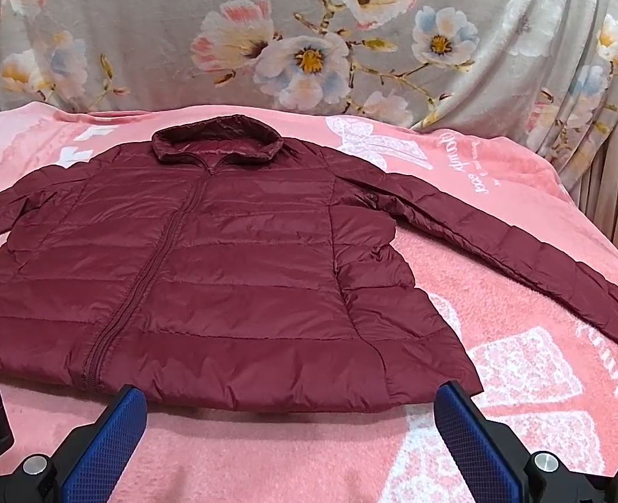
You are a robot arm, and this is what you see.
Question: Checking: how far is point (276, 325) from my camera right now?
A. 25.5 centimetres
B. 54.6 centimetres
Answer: A

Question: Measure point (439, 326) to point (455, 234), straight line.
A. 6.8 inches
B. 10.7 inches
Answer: A

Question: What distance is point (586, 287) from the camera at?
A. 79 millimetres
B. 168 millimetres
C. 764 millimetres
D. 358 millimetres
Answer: D

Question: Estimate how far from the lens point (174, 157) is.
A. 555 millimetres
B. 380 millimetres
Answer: A

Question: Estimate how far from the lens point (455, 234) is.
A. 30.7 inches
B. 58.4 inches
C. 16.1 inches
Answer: C

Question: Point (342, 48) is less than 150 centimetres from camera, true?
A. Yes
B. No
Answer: A

